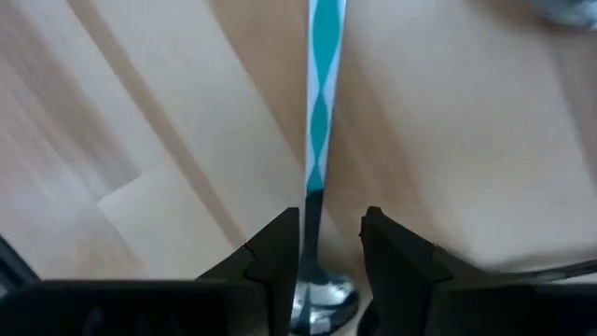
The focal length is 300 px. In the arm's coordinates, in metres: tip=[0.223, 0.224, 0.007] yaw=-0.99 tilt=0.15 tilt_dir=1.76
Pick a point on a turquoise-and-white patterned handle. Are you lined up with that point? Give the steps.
Turquoise-and-white patterned handle: at (323, 103)
Spot straight below the gripper: (329, 210)
Gap right in the image ≈ -0.004 m
Gap up in the image ≈ 0.041 m
Image right, in the arm's axes = (cos(yaw), sin(yaw)) = (cos(-0.99), sin(-0.99)) = (0.549, -0.836)
Image up, in the arm's axes = (-sin(yaw), cos(yaw)) = (0.836, 0.549)
Move = gap right × image right + gap up × image up = -0.004 × (0.549, -0.836) + 0.041 × (0.836, 0.549) = (0.032, 0.026) m
New position = tip + move = (0.223, 0.224) + (0.032, 0.026) = (0.255, 0.250) m
Distance to move = √(0.032² + 0.026²) = 0.041 m
Lined up (within 0.02 m)? 0.041 ≥ 0.02, so no
